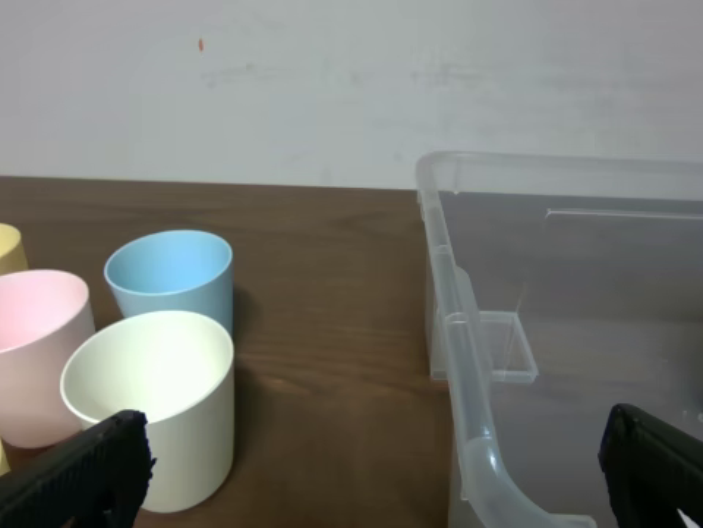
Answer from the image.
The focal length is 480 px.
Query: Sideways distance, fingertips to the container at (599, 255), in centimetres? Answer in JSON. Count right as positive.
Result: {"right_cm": 17.6}
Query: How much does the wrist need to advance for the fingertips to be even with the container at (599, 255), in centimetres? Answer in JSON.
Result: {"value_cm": 25.3}
